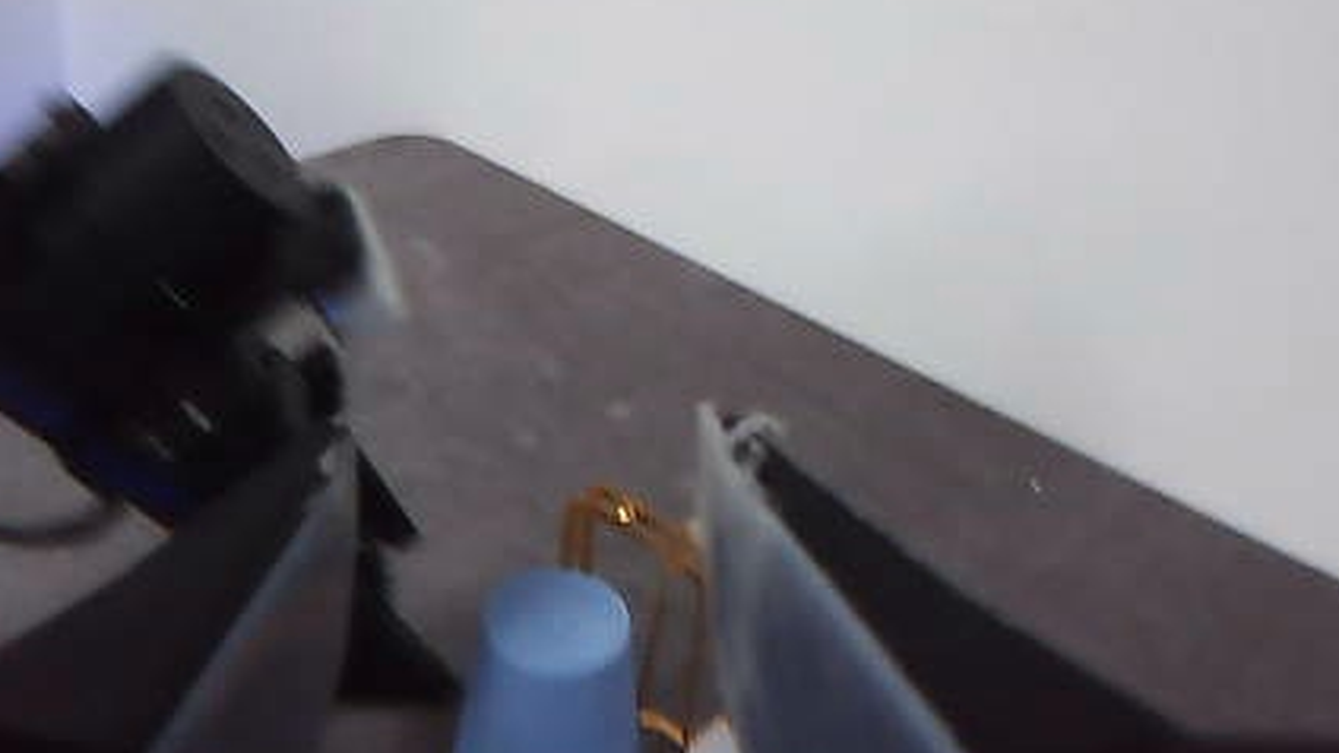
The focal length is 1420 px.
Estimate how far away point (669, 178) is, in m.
1.07
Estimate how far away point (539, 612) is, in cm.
53.5
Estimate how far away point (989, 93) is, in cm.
87.6
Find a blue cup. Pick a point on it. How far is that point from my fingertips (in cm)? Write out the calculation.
Where the fingertips would meet: at (552, 454), depth ≈ 13.4 cm
Blue cup: at (546, 722), depth ≈ 51.7 cm
Ahead = object depth − fingertip depth = 51.7 − 13.4 = 38.3 cm
Right of the fingertips ≈ -0.3 cm
Down from the fingertips ≈ 17.1 cm
Straight-line distance = √(ahead² + right² + down²) = √(38.3² + (-0.3)² + 17.1²) = 41.9 cm
